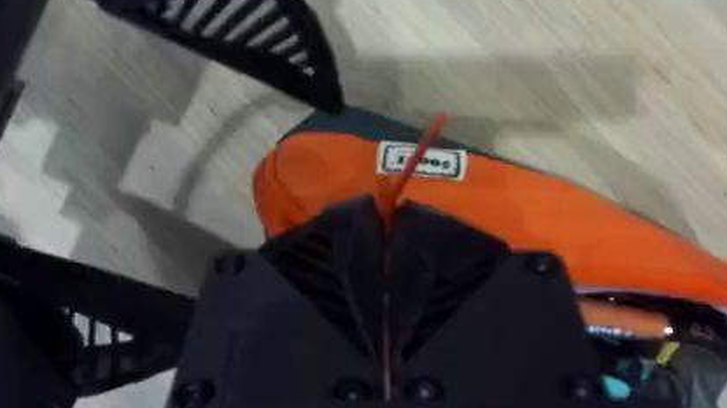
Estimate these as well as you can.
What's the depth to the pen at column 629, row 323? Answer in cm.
It's roughly 26 cm from the lens.
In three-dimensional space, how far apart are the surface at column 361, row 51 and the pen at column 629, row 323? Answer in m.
Looks like 0.17 m.
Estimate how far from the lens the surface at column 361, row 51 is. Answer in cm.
Estimated at 30 cm.
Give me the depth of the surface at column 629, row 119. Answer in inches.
About 12 in from the camera.
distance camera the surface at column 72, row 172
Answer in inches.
12 in or so.
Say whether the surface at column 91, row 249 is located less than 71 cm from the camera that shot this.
Yes.
